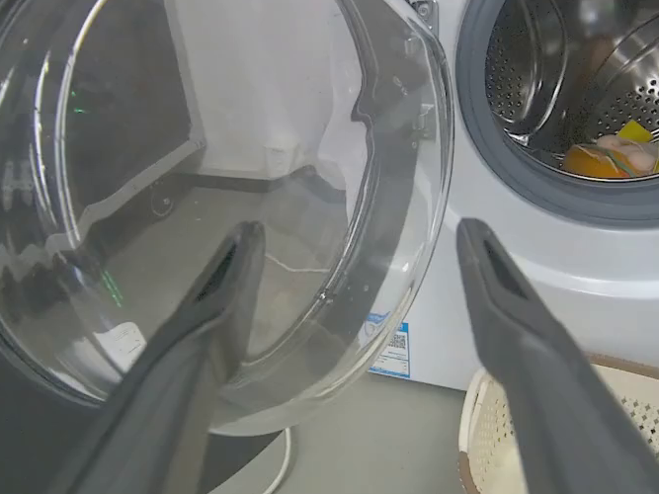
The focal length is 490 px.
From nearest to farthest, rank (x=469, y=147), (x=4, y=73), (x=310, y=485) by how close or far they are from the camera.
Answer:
(x=4, y=73) < (x=469, y=147) < (x=310, y=485)

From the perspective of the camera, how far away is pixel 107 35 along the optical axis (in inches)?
8.36

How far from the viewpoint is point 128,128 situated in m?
0.228

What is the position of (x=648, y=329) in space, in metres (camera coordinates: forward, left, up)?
(0.529, -0.362, -0.095)

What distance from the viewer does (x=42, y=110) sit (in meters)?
0.207

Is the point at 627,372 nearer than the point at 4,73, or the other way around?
the point at 4,73

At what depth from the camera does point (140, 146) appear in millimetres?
233

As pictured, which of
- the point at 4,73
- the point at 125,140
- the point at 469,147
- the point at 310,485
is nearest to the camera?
the point at 4,73

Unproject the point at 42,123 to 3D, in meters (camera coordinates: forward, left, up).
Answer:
(0.208, 0.121, 0.052)

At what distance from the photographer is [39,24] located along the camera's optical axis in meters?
0.199

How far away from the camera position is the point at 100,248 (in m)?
0.233

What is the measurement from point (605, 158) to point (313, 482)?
1.950ft

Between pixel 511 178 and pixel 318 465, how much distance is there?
17.62 inches

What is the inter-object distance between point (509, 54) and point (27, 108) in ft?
2.459

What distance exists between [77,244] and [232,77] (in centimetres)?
11.0

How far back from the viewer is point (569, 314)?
1.826 feet

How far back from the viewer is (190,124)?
246 mm

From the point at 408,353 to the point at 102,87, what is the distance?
1.858 feet

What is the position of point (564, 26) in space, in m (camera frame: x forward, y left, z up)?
(0.721, -0.377, 0.353)

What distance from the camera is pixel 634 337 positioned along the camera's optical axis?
54.0cm

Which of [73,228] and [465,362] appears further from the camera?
[465,362]

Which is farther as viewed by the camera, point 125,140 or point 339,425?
point 339,425

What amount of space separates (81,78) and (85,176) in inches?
1.69
